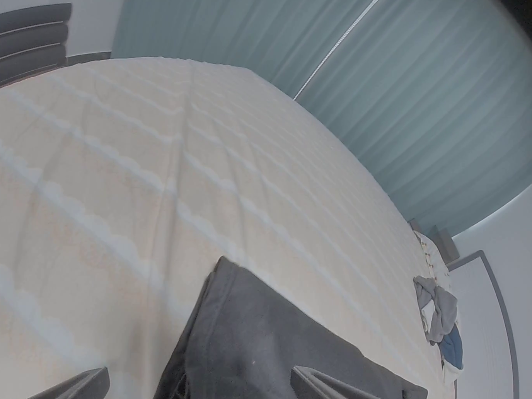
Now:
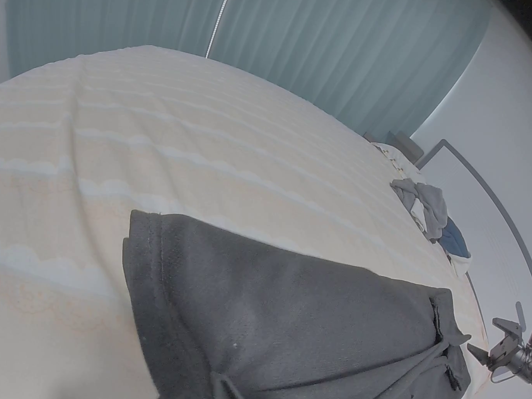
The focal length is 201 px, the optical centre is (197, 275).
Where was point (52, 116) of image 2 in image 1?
[163, 127]
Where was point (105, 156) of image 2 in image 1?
[202, 191]
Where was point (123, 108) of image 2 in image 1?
[220, 145]
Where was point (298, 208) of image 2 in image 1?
[323, 282]
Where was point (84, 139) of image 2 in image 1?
[188, 166]
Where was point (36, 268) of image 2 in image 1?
[140, 264]
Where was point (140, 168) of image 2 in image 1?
[225, 213]
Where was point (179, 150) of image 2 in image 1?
[254, 206]
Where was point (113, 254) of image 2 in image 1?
[194, 276]
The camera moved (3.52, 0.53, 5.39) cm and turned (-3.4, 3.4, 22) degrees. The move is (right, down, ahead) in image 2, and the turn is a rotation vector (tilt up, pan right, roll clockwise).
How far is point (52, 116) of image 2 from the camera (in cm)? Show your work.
Same point in image 1: (163, 127)
Lens distortion: too large to triangulate
Depth by eye: about 15.8 cm
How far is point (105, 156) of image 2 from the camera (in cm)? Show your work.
Same point in image 1: (202, 191)
Lens distortion: too large to triangulate
Depth by eye: about 14.5 cm
